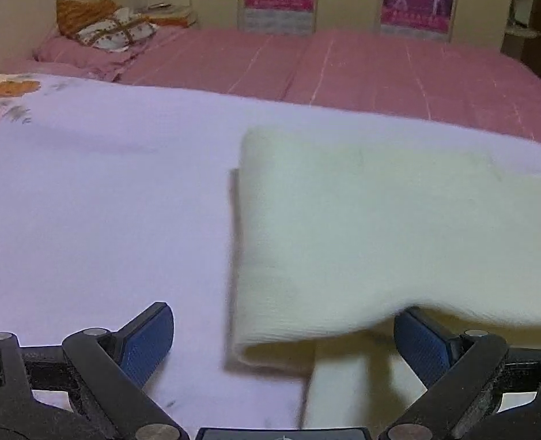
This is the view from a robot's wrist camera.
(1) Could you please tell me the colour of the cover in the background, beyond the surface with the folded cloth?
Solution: Pink.
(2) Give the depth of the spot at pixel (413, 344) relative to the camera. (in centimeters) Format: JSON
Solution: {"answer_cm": 12.1}
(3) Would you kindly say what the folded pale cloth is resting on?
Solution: The folded pale cloth is lying on a lilac sheet.
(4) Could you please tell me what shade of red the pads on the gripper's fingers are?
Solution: They aren't red; they are blue.
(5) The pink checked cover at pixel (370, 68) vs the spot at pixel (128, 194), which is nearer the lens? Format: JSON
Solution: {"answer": "spot at pixel (128, 194)"}
